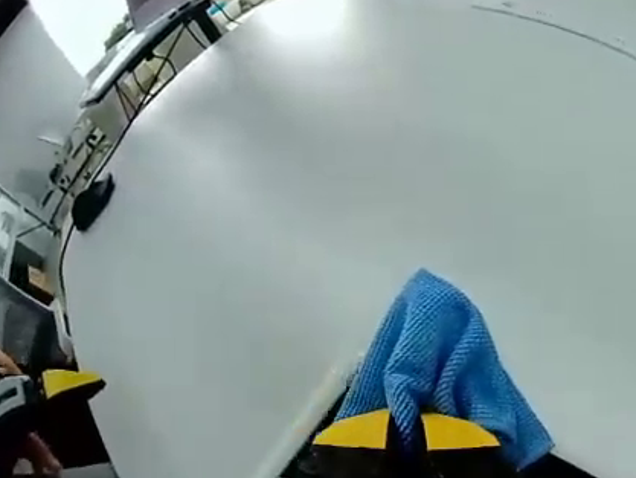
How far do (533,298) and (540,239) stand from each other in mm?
34

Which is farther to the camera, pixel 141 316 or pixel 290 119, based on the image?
pixel 290 119

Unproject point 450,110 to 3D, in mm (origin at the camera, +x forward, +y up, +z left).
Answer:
(205, 95, -91)

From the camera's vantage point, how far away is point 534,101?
0.182 metres

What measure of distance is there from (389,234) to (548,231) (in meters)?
0.088

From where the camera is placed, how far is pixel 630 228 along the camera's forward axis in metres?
0.115

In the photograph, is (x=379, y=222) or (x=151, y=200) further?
(x=151, y=200)

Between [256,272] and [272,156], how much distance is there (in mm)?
101

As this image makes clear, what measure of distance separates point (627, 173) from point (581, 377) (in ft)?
0.447

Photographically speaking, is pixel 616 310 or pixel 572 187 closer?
pixel 616 310

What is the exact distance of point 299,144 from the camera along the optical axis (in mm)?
246

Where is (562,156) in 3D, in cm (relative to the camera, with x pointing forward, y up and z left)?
(15.3, 5.7, -14.8)

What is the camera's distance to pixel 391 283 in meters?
0.161

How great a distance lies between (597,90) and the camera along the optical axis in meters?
0.165

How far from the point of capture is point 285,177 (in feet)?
0.762

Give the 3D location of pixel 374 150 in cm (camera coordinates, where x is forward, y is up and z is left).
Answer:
(21.1, 6.1, -3.7)

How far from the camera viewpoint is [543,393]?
10.3cm

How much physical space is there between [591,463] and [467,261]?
0.395 feet

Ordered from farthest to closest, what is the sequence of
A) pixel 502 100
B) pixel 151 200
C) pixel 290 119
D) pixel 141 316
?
1. pixel 151 200
2. pixel 290 119
3. pixel 141 316
4. pixel 502 100

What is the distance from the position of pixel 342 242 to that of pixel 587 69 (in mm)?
266

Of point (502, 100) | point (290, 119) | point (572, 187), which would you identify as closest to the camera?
point (572, 187)

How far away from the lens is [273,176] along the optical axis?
0.785 ft

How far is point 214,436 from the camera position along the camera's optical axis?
6.35 inches
